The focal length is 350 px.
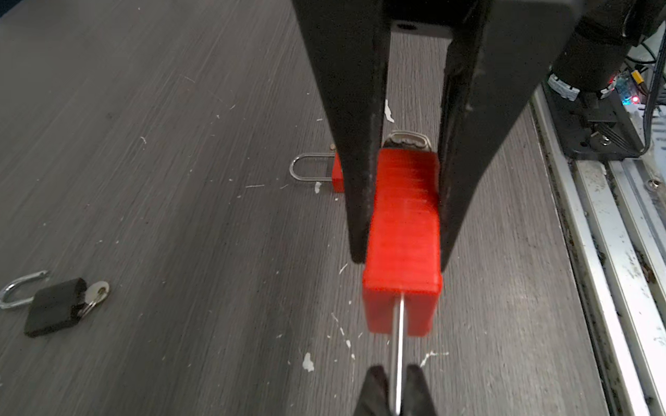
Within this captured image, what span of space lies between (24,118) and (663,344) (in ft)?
2.023

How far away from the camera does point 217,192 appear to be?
1.103 ft

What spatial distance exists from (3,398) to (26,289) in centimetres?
7.3

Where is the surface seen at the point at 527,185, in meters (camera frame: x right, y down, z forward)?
(0.175, -0.019, 0.288)

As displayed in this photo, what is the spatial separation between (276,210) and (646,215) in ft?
1.022

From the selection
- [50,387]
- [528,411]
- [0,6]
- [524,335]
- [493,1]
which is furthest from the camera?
[0,6]

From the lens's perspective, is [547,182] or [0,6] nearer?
[547,182]

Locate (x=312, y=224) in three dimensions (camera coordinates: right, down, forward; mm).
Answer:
(-14, 12, 301)

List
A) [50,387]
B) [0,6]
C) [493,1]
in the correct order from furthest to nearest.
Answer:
1. [0,6]
2. [50,387]
3. [493,1]

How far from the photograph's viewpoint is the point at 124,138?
15.48 inches

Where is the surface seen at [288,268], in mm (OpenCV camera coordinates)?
(-31, 43, 284)

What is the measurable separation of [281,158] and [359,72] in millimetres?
273

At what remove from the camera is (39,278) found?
31.6 cm

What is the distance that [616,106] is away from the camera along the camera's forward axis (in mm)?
303

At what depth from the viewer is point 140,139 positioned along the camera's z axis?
1.275 feet

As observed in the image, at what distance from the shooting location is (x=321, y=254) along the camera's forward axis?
0.285 meters

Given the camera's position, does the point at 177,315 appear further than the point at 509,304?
Yes

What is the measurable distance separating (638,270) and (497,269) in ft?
0.346

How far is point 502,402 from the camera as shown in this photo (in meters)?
0.212

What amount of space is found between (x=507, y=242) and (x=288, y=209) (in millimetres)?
185

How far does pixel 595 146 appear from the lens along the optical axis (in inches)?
11.16

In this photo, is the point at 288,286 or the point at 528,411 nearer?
the point at 528,411

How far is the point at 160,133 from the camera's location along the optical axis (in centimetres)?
39.0
